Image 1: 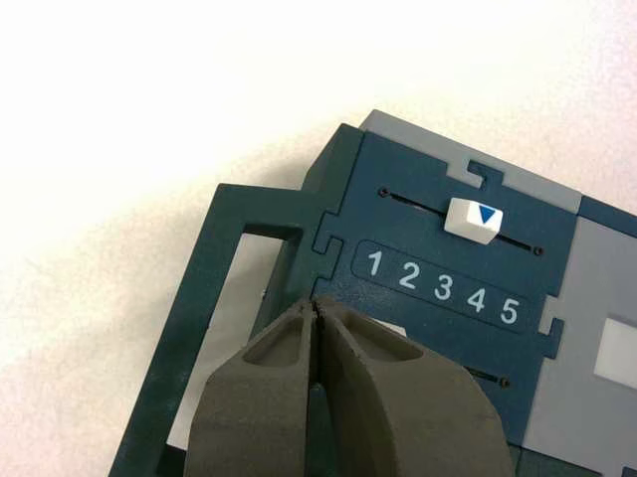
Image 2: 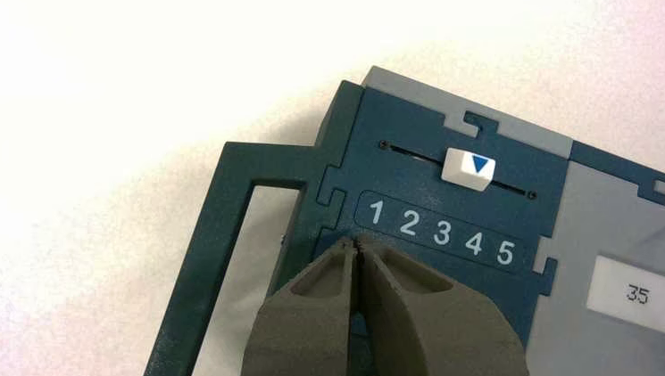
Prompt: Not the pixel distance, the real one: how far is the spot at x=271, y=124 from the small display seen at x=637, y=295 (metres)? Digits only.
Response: 0.210

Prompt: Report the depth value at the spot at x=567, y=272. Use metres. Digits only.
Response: 0.170

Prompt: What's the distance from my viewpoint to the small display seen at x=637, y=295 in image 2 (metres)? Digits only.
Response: 0.175

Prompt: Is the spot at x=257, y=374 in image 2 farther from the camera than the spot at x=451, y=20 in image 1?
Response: no

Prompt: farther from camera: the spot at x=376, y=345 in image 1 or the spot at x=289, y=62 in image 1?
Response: spot at x=289, y=62 in image 1

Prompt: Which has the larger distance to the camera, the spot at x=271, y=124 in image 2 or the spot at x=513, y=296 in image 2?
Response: spot at x=271, y=124 in image 2

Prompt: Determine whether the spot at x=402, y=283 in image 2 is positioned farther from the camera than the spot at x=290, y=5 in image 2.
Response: no

